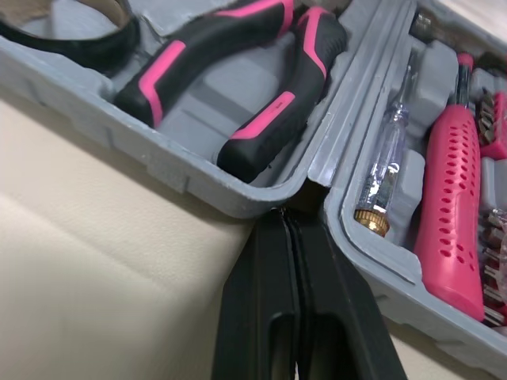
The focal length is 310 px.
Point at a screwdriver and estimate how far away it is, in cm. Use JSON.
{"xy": [446, 243], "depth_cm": 9.1}
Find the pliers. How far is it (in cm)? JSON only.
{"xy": [240, 27], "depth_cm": 10.9}
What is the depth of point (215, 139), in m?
0.102
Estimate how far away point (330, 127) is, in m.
0.095
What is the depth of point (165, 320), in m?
0.079
